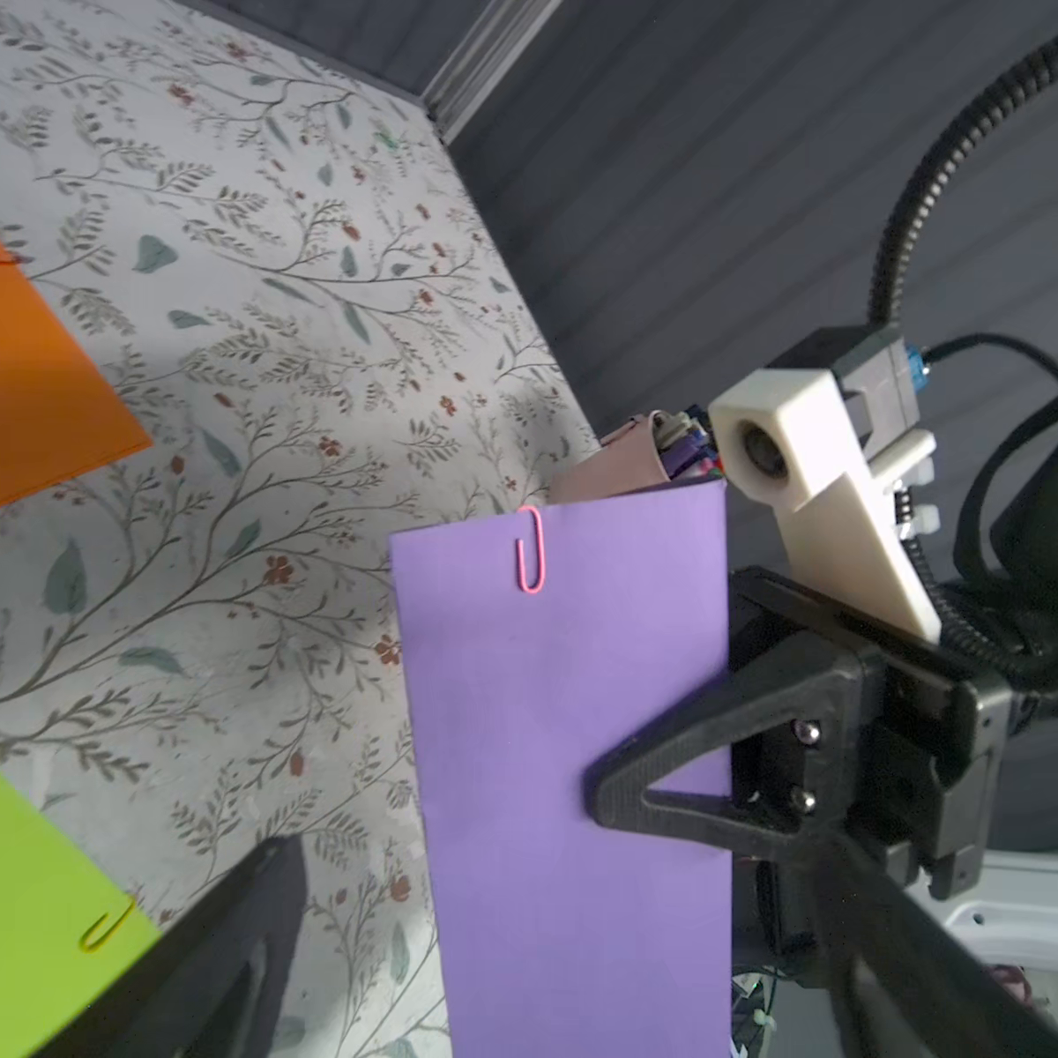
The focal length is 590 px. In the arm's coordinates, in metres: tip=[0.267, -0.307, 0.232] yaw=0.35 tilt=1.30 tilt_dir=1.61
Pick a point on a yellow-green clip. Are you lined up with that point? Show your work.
Yellow-green clip: pixel (105, 928)
Where the gripper would land if lowered vertically: (98, 972)
Offset right in the image ~ -0.003 m
Offset up in the image ~ 0.012 m
Image right, in the arm's axes = (cos(yaw), sin(yaw)) = (cos(0.35), sin(0.35)) = (0.939, 0.343)
Image up, in the arm's axes = (-sin(yaw), cos(yaw)) = (-0.343, 0.939)
Move = offset right * image right + offset up * image up = -0.003 * (0.939, 0.343) + 0.012 * (-0.343, 0.939) = (-0.007, 0.010) m
Target = tip + move = (0.267, -0.307) + (-0.007, 0.010) = (0.260, -0.297) m
Length of the move = sqrt((-0.007)**2 + 0.010**2) = 0.012 m
Lined up (within 0.02 m)? 0.012 < 0.02, so yes
